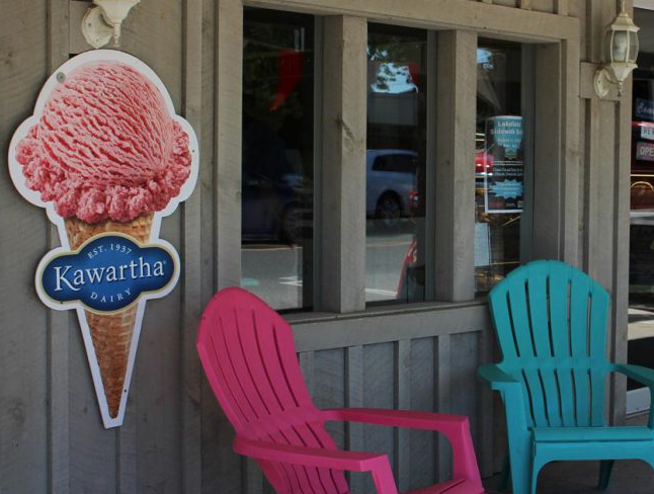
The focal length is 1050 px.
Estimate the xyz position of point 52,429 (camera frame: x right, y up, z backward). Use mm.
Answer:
(-876, -582, -3352)

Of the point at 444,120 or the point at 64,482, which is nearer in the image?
the point at 64,482

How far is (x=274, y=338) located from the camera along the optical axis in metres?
3.64

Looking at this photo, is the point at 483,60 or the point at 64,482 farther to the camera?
the point at 483,60

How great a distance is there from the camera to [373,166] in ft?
14.6

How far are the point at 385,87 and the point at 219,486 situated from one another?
180 centimetres

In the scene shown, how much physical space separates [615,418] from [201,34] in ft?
9.37

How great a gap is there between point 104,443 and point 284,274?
1052 millimetres

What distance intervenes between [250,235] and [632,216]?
2451mm

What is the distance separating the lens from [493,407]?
15.5 feet

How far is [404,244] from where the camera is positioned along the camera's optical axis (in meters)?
4.58

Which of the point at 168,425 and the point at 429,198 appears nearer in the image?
the point at 168,425

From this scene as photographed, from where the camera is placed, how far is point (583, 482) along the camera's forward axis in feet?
15.4

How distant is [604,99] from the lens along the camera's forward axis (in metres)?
5.03

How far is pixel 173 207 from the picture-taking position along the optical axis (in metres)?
3.60

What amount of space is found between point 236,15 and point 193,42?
0.67 feet

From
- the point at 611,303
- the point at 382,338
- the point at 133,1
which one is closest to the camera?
the point at 133,1

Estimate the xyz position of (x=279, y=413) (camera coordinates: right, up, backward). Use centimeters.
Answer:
(-16, -55, -348)

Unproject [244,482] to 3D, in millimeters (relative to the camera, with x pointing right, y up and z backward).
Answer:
(-302, -863, -3861)

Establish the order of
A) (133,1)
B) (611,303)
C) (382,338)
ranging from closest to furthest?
(133,1), (382,338), (611,303)

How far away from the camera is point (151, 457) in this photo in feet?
11.8

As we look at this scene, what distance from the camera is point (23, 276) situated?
327cm

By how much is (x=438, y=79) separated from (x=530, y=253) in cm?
99
